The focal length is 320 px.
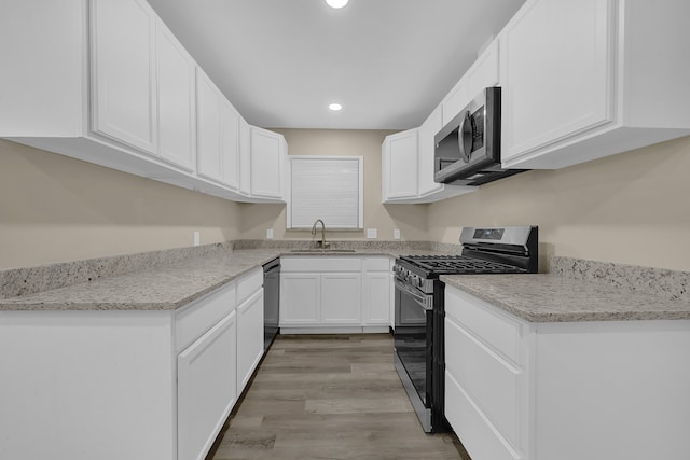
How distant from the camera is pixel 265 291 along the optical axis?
8.98 ft

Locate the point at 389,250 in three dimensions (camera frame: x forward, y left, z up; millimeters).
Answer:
(3844, -543, -249)

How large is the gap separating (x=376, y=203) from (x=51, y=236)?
3112 mm

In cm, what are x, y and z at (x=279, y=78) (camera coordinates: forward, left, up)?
(263, 54, 126)

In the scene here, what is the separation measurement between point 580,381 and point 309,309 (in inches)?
102

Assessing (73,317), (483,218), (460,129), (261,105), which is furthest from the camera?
(261,105)

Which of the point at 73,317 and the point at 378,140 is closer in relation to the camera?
the point at 73,317

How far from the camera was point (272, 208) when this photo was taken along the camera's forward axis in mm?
3947

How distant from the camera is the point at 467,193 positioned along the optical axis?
2889 mm

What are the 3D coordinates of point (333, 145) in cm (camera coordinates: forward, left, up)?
(395, 14, 105)

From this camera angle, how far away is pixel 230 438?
173cm

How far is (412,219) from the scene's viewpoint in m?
3.98

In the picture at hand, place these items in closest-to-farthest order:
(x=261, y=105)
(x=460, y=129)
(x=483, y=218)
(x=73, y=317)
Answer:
(x=73, y=317) → (x=460, y=129) → (x=483, y=218) → (x=261, y=105)

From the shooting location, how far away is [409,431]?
5.89ft

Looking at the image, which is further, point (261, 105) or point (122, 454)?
point (261, 105)

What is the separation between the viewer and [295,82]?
8.85 feet

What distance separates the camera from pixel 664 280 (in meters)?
1.17

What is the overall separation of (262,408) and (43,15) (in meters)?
2.14

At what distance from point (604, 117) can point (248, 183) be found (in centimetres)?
277

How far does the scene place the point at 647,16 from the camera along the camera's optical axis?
1.00 metres

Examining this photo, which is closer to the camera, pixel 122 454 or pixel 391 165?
pixel 122 454

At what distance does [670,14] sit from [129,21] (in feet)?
6.48

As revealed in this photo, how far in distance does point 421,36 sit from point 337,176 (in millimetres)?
2048
